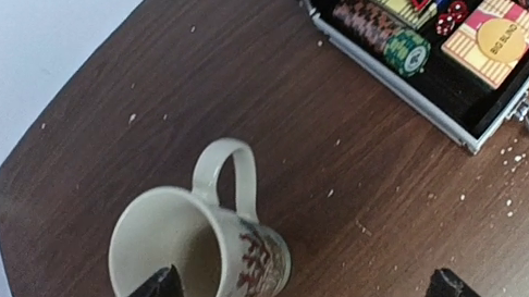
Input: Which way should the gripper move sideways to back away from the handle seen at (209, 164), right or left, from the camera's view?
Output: Right
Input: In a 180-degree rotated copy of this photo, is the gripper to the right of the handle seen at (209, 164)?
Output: No
